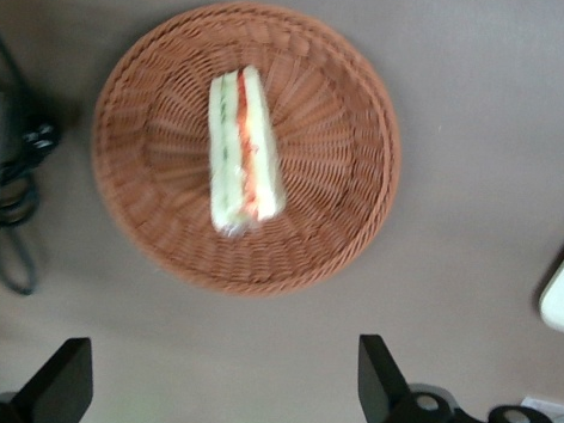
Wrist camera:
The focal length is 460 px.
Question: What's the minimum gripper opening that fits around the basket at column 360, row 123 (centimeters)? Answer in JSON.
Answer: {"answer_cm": 29.0}

